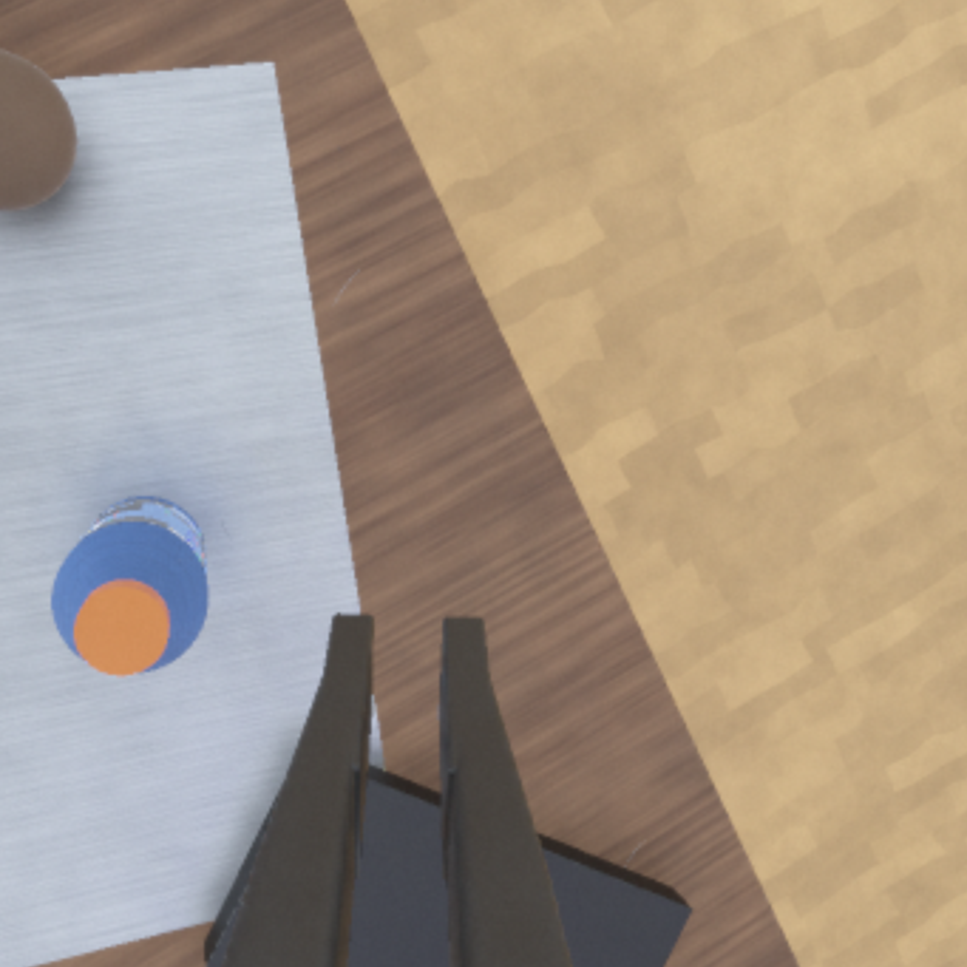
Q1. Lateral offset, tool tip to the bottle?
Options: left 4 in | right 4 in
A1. left 4 in

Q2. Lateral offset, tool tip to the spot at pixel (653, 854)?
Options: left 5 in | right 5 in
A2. right 5 in

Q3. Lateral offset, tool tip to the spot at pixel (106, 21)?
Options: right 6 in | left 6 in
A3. left 6 in

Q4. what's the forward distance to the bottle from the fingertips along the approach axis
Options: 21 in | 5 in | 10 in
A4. 5 in

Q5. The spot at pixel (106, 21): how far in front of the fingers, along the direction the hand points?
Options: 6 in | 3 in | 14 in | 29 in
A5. 14 in

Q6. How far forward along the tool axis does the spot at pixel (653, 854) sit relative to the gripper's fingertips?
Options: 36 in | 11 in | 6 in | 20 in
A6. 11 in

